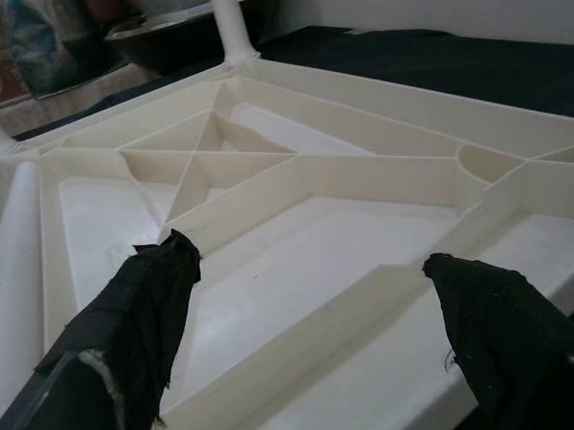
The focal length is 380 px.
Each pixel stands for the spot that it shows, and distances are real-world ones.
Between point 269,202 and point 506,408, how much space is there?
0.20 metres

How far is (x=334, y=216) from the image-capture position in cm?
23.8

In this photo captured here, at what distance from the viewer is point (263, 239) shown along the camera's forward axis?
23.7cm

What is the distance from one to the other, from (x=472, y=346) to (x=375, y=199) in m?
0.17

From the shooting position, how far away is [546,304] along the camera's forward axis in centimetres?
6.7

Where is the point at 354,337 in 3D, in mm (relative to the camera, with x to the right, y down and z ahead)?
(29, 52, 161)

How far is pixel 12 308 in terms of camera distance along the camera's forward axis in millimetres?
213

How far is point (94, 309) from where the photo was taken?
6.6 centimetres

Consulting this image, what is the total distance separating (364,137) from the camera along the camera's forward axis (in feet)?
0.97

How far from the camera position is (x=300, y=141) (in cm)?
33.1

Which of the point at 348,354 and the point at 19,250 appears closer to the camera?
the point at 348,354

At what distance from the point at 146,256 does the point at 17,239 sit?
0.832 ft

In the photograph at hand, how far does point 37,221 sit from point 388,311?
0.28 m

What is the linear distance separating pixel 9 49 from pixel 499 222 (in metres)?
1.03

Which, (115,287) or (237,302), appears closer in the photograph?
(115,287)

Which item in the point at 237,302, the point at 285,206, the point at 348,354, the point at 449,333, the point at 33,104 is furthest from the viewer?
the point at 33,104

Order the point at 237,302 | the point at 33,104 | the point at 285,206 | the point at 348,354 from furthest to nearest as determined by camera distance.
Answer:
the point at 33,104 > the point at 285,206 > the point at 237,302 > the point at 348,354

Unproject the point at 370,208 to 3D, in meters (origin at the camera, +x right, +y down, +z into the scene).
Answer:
(0.052, -0.004, 0.235)

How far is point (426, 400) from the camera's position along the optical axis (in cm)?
12.3

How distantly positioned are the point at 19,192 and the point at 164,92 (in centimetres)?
21.8

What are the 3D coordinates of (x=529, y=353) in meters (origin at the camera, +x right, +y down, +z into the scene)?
(0.041, 0.023, 0.063)

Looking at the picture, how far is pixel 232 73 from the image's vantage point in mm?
495

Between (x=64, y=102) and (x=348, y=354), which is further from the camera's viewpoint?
(x=64, y=102)
